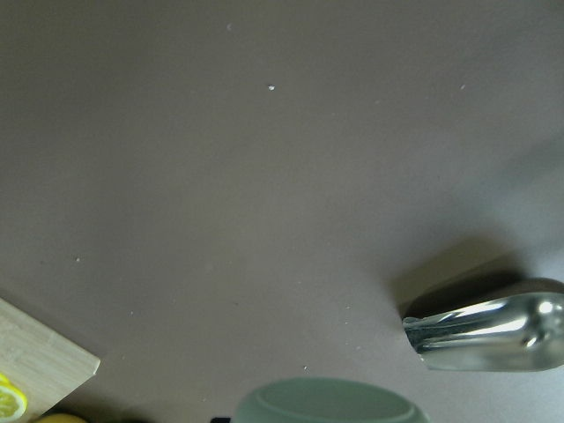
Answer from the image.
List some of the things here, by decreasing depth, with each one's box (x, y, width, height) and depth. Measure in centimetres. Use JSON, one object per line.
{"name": "yellow lemon slice", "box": [0, 382, 27, 41], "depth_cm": 37.2}
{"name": "wooden cutting board", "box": [0, 299, 100, 124], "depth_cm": 36.2}

